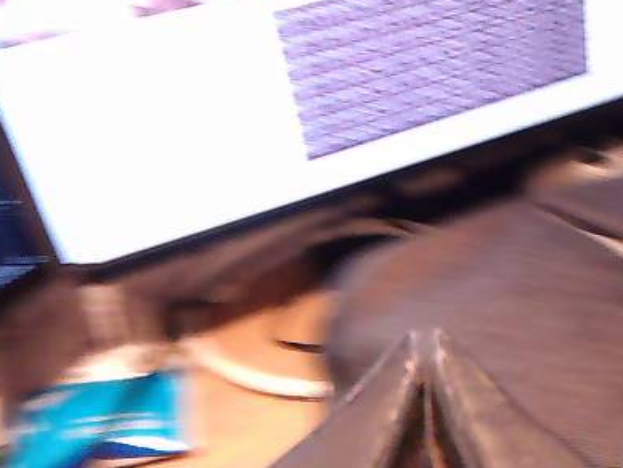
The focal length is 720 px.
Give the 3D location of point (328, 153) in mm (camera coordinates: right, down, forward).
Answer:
(12, -58, 521)

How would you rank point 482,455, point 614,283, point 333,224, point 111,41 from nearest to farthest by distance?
point 482,455
point 614,283
point 111,41
point 333,224

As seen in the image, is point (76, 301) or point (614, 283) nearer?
point (614, 283)

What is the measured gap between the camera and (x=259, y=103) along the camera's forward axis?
0.489m

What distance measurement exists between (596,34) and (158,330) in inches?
16.75

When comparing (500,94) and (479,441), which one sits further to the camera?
(500,94)

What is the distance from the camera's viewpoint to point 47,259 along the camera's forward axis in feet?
1.582

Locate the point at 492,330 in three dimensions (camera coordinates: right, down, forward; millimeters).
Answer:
(77, 41, 306)

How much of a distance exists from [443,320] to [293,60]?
0.776 ft

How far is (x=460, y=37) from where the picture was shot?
1.702 feet

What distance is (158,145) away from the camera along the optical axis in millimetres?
478

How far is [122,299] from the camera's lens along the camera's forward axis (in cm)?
61.9

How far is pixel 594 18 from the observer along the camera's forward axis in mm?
551

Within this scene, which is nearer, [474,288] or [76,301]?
[474,288]

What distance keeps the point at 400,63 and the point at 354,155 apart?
74 mm

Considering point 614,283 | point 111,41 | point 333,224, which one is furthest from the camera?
point 333,224

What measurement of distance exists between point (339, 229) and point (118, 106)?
260mm

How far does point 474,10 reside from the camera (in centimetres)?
51.4

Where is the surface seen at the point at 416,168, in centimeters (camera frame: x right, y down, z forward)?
(8.1, -5.1, 55.2)

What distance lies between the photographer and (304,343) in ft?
1.916

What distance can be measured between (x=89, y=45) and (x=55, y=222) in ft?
0.368

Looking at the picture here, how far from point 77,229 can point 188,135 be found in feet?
0.296

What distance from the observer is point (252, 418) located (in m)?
0.531
